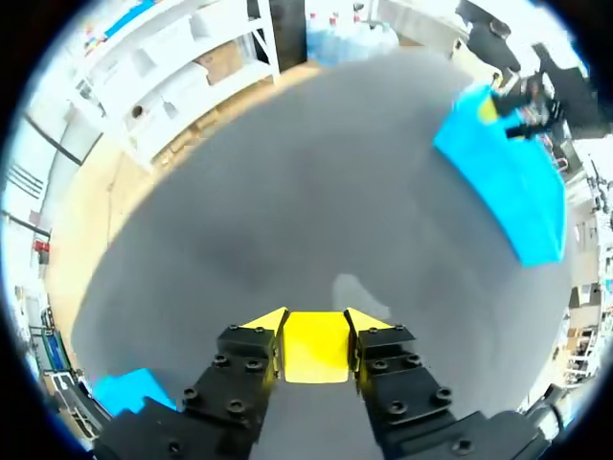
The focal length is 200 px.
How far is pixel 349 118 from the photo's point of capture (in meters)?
0.211

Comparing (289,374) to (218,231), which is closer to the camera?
(289,374)

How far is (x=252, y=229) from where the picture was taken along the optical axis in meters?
0.180

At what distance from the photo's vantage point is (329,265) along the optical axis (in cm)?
17.4

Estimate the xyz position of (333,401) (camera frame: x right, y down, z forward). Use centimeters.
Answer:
(1.7, 15.8, 14.3)

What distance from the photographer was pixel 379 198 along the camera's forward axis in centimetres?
18.8

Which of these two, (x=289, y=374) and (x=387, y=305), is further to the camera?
(x=387, y=305)

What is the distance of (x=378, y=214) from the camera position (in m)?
0.184

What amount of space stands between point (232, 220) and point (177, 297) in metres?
0.100

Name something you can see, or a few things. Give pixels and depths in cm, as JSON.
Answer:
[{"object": "yellow cube", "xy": [315, 354], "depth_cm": 9.4}]

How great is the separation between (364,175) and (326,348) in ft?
0.526

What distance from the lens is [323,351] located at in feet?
0.311

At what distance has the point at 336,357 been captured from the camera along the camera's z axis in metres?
0.094

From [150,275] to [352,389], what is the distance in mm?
242

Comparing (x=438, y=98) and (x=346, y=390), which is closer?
(x=346, y=390)

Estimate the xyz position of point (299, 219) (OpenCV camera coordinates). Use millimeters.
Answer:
(-15, -13, 182)

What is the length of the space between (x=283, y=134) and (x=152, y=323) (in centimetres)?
26.2

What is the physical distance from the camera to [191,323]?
6.22 inches
